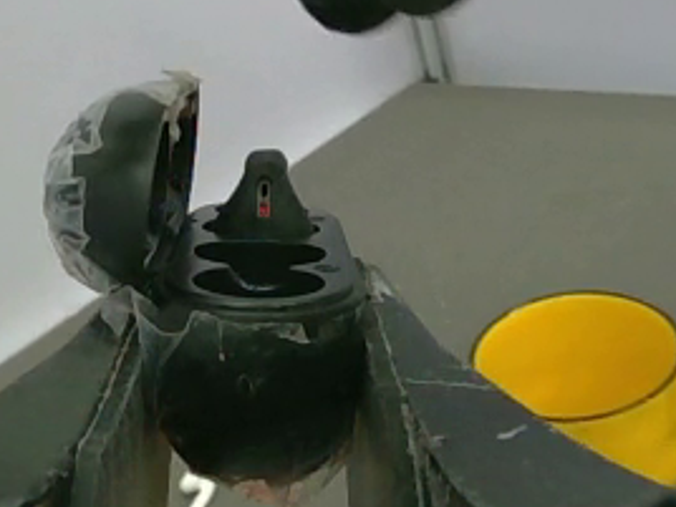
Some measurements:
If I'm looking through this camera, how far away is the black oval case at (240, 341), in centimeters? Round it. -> 10 centimeters.
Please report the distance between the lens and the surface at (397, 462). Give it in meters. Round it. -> 0.09 meters.
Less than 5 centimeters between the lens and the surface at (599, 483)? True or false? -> False.
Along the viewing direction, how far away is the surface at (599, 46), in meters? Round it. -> 0.92 meters.
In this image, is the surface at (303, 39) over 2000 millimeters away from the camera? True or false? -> False.
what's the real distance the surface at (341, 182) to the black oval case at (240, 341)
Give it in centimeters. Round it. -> 75 centimeters.
